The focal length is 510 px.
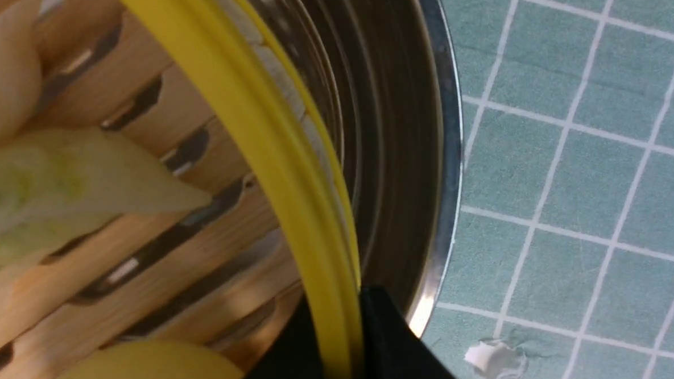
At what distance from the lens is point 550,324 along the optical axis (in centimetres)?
24.1

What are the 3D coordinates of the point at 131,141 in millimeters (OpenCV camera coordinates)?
(-43, -10, 107)

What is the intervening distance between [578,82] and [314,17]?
0.116 metres

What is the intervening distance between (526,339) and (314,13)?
175mm

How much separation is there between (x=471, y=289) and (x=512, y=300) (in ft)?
0.065

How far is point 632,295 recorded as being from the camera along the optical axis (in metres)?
0.239

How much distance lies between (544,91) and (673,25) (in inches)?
2.32

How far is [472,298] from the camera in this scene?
0.237 meters

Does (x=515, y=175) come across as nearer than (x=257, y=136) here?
No

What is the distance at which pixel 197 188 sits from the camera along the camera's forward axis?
110 millimetres

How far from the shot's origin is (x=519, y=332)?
241mm

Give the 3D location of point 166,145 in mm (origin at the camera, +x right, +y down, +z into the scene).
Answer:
(-36, -9, 107)

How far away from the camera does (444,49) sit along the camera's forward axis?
168 mm

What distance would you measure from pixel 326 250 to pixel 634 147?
19.9 centimetres

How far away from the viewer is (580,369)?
0.806 feet

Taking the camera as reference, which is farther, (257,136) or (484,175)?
(484,175)

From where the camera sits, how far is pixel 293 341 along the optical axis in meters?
0.089

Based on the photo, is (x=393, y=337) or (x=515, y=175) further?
(x=515, y=175)

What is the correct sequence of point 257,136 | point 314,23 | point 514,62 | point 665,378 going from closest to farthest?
1. point 257,136
2. point 314,23
3. point 514,62
4. point 665,378

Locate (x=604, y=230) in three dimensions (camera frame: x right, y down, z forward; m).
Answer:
(0.120, 0.018, 0.233)

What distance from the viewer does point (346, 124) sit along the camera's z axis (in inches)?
7.63

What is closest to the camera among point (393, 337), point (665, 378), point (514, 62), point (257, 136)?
point (257, 136)

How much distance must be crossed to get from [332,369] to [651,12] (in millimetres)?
212
